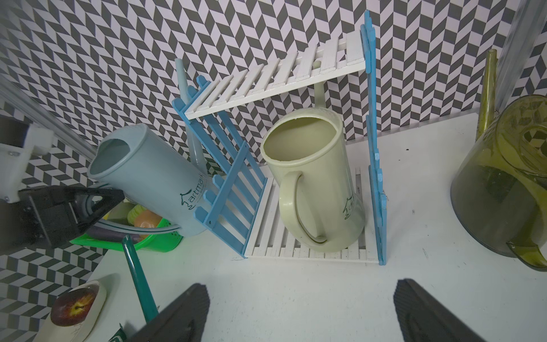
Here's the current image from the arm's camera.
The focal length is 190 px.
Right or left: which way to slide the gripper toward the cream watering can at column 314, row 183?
Should be right.
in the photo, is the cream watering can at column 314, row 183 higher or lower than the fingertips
In the photo, the cream watering can at column 314, row 183 appears higher than the fingertips.
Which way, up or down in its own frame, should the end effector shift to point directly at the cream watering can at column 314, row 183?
Move the gripper down.
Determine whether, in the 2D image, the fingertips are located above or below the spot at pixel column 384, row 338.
The fingertips appear above the spot at pixel column 384, row 338 in the 2D image.
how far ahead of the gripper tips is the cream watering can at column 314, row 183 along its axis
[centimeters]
About 14.6 cm.
